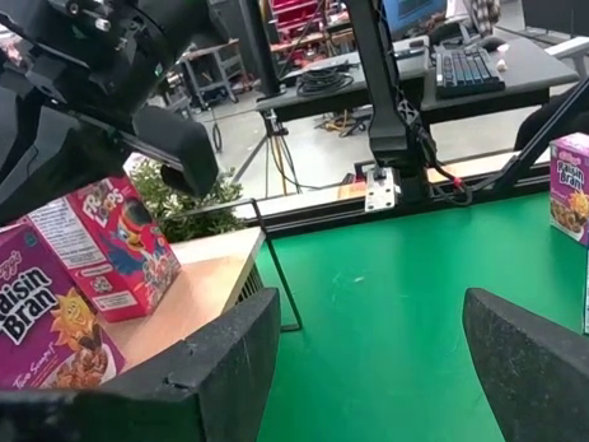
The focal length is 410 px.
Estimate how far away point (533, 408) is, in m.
0.07
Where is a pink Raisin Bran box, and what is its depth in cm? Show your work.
Location: (584, 157)
Edge pixels: (585, 245), (588, 135)
Size in the image = √((588 − 585)² + (245 − 135)²) = 110 px
True size ≈ 13.0 cm
Depth = focal length × true size / size in the image = 410 × 13.0 / 110 = 48.5 cm
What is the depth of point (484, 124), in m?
3.15
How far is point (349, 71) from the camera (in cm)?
109.2
